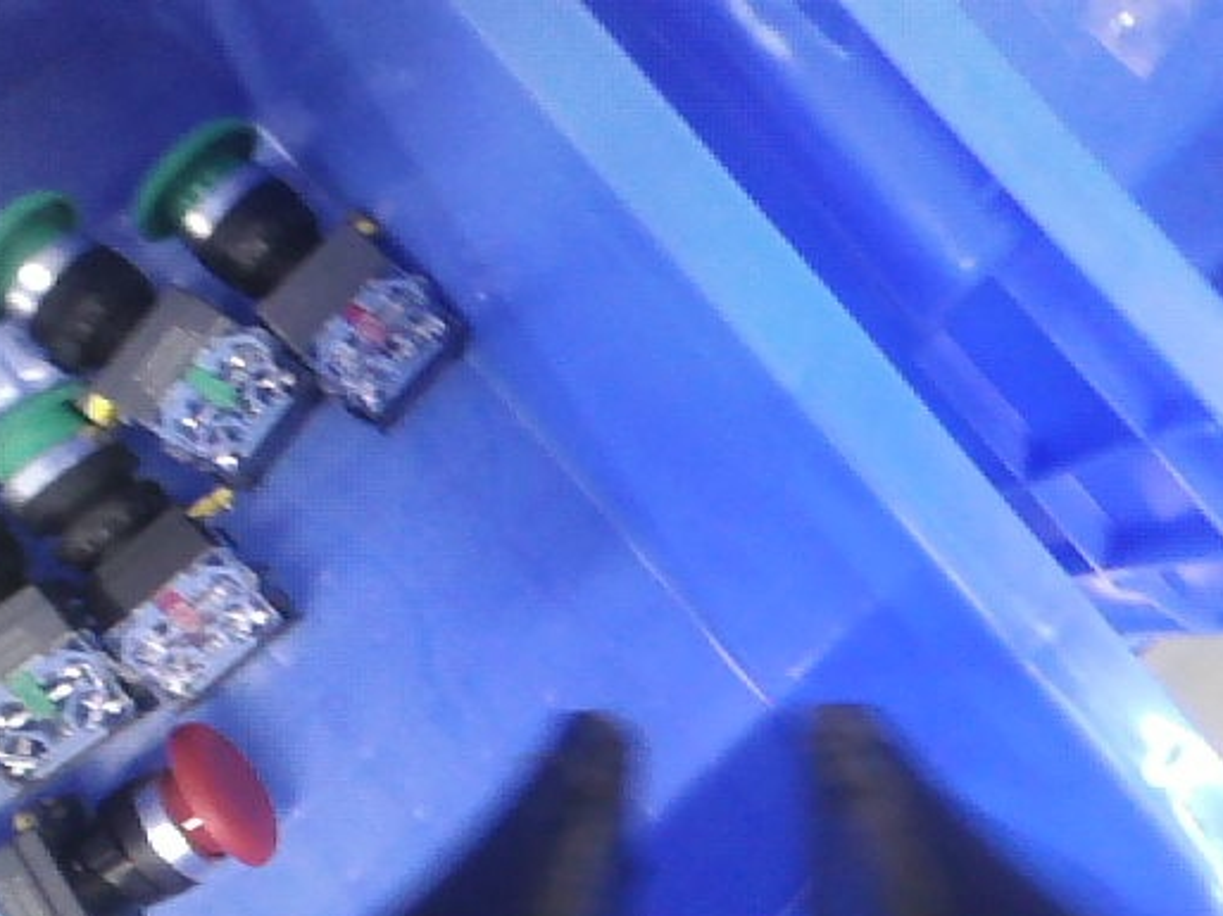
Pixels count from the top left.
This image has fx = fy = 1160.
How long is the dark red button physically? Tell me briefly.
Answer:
Looks like 4 centimetres.
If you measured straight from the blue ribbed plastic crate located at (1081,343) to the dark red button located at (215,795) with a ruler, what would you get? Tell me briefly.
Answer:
That's roughly 21 centimetres.
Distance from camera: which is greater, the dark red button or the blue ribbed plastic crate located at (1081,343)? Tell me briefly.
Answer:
I think the dark red button.
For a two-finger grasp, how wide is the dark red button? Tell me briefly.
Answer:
2 centimetres or so.
